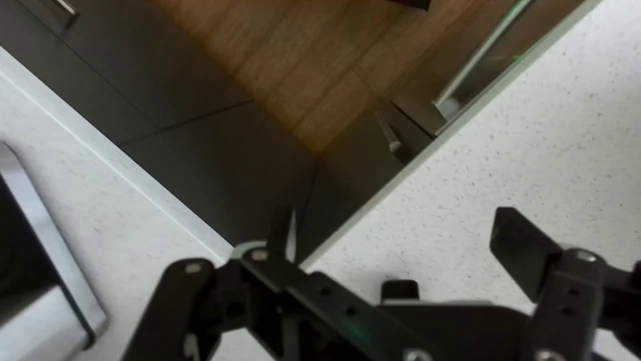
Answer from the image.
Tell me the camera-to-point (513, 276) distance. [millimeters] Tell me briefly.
Close to 143 mm.
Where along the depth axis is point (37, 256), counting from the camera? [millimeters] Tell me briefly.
Roughly 406 mm.
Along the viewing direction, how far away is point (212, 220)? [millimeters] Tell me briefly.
About 480 mm.
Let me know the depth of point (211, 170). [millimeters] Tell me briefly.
Close to 577 mm.
